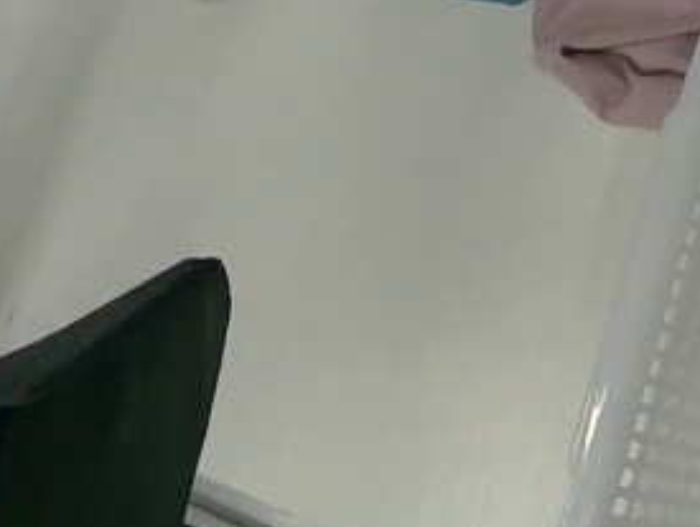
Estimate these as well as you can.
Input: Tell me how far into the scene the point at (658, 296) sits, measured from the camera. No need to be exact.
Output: I'd estimate 0.36 m.
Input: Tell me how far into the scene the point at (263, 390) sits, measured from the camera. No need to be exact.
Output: I'd estimate 0.57 m.
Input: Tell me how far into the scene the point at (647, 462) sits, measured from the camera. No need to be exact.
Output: I'd estimate 0.37 m.
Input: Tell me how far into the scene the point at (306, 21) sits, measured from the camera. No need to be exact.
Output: I'd estimate 0.60 m.
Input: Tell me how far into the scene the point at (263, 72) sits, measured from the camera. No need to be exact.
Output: I'd estimate 0.61 m.
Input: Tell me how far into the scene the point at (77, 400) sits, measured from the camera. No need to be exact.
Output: I'd estimate 0.11 m.
